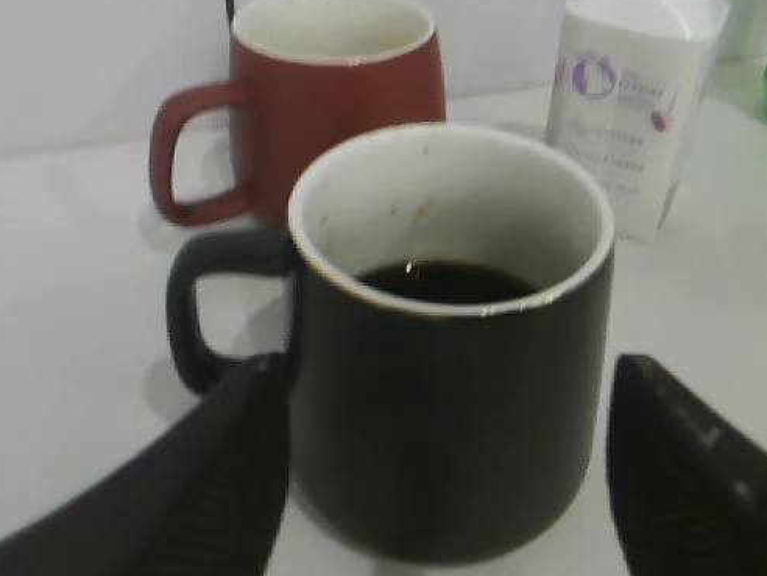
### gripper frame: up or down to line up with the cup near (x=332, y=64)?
Up.

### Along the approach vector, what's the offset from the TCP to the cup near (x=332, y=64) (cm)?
~16.4 centimeters.

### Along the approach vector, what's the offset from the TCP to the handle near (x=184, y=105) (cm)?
~16.7 centimeters.

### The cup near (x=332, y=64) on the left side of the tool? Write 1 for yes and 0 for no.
1

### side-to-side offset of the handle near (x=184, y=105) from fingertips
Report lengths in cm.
Left: 9.1 centimeters.

